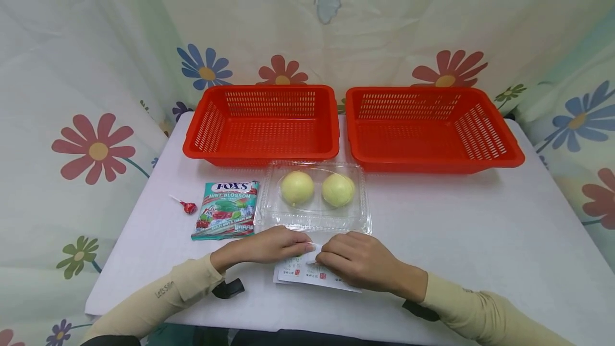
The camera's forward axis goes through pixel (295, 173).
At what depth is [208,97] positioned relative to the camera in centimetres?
61.2

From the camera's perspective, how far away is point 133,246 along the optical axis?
0.50m

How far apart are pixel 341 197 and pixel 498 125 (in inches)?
16.06

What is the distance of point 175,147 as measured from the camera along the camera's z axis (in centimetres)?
66.1

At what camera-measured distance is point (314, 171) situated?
60.7 centimetres

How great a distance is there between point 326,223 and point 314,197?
74 mm

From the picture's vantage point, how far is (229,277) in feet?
1.50

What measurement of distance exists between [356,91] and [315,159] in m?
0.25

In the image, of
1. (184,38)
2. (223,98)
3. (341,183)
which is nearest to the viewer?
(341,183)

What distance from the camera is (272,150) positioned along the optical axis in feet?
2.06

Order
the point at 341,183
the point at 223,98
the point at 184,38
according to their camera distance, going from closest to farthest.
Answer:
the point at 341,183, the point at 184,38, the point at 223,98

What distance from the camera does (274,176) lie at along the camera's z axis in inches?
20.98

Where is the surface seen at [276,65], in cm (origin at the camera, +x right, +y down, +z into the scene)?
(-5.1, -31.8, 60.3)

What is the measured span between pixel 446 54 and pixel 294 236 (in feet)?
1.89

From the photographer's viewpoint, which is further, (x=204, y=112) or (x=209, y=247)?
(x=204, y=112)

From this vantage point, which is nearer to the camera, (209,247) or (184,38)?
(209,247)

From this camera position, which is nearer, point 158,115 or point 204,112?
point 204,112

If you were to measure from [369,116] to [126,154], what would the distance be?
65.7 centimetres

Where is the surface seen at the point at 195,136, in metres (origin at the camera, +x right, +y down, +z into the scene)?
(-0.236, -0.097, 0.537)

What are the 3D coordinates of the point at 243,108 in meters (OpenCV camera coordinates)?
(-0.154, -0.216, 0.678)

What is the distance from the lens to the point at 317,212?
53.1 cm

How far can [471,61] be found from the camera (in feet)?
1.76

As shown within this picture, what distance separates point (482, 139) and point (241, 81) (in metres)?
0.63
